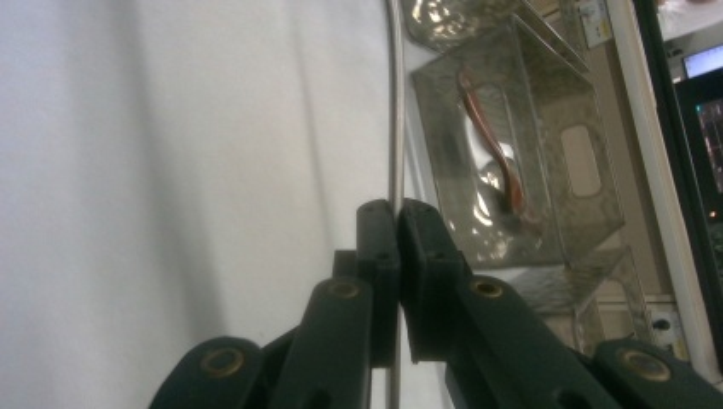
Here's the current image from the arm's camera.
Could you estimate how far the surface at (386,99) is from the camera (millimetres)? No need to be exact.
240

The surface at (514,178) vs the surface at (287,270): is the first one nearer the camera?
no

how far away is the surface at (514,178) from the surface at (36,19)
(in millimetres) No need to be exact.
318

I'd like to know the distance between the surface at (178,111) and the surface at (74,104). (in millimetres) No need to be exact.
32

